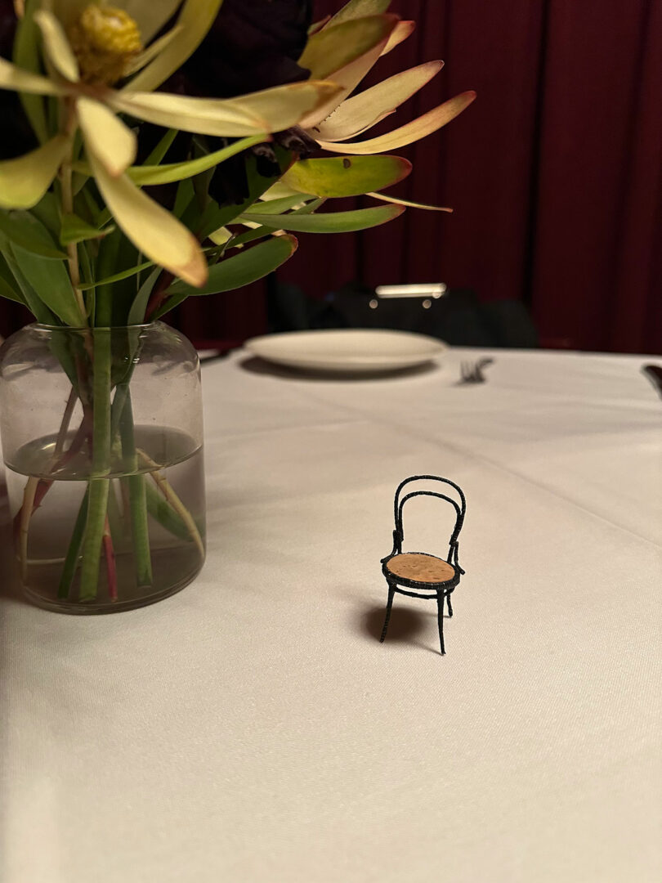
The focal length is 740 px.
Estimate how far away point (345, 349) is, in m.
1.09
